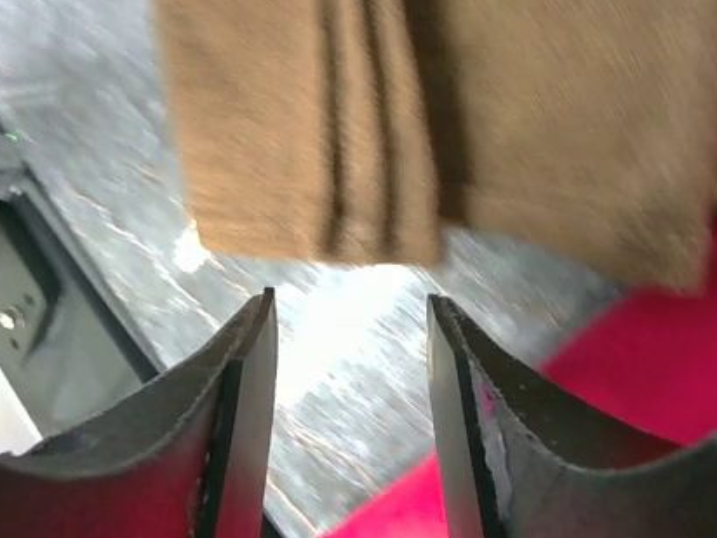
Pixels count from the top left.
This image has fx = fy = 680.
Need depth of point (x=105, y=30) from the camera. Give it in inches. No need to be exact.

Roughly 9 inches from the viewpoint.

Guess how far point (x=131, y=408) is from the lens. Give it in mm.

It's about 90 millimetres away.

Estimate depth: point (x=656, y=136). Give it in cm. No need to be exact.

That's 12 centimetres.

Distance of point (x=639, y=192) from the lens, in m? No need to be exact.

0.13 metres.

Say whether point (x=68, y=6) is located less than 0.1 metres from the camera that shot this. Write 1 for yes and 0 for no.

0

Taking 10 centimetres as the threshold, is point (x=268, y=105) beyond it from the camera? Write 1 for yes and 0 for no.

1

